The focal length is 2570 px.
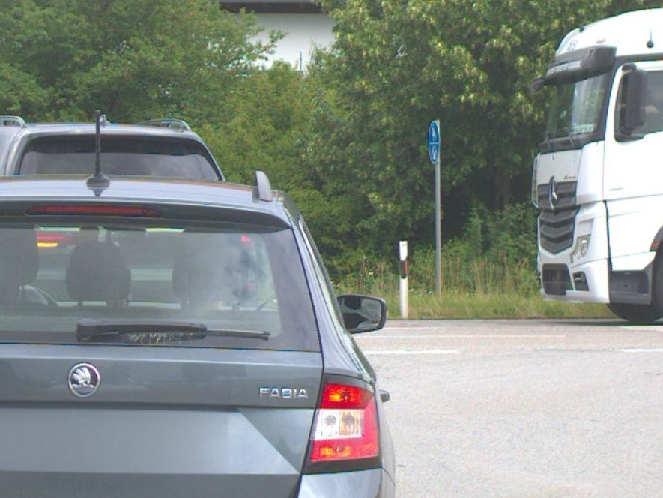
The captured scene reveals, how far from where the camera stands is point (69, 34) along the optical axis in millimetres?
46878

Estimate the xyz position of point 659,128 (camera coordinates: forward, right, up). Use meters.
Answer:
(30.14, 3.82, 1.39)

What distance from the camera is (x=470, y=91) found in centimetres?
4165

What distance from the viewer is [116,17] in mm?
48076

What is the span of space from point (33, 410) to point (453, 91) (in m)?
35.4

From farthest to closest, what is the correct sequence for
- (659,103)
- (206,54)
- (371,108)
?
(206,54)
(371,108)
(659,103)

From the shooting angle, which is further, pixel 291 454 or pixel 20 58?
pixel 20 58

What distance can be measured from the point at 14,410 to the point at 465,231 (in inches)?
1566

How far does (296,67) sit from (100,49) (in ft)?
12.6

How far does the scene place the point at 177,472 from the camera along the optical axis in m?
6.19

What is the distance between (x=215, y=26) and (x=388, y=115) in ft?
20.5

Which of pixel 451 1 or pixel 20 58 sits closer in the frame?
pixel 451 1

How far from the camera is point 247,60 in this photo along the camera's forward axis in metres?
49.6

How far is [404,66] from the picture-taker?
41236 millimetres

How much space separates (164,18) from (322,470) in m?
41.8

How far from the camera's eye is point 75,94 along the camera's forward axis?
47.4 m

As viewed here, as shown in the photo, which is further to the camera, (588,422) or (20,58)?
(20,58)

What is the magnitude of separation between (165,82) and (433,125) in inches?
307

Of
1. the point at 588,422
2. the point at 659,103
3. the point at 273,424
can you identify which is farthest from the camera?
the point at 659,103

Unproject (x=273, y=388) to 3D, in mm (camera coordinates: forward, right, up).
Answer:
(6235, -142, -335)

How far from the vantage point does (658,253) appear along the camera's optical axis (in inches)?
1188

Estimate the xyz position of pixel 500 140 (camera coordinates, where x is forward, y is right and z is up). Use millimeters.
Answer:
(41673, 2732, 1742)

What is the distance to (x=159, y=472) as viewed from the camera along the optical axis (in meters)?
6.19
